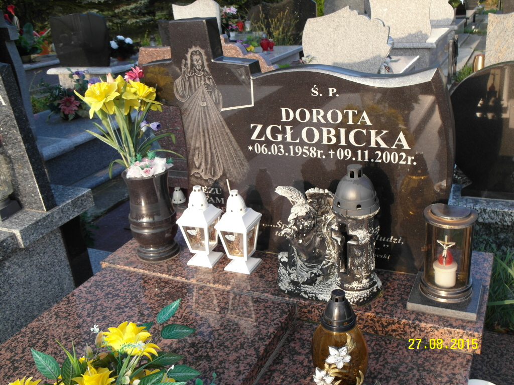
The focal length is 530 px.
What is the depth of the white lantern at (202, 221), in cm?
148.9
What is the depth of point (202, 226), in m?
1.44
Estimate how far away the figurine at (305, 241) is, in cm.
131.5
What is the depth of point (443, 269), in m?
1.14
